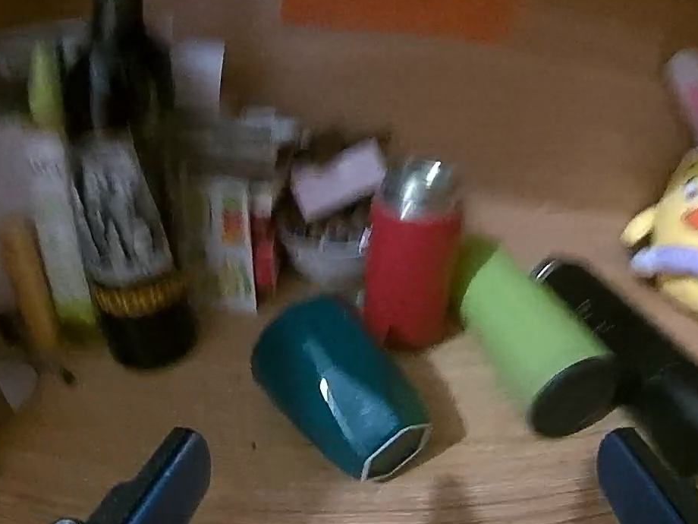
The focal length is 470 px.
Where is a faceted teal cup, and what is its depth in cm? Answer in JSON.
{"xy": [347, 386], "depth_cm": 22.2}
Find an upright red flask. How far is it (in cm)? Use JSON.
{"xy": [413, 263], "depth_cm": 29.6}
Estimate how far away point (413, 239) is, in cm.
28.7
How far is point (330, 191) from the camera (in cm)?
35.4
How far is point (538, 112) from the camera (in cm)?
41.7
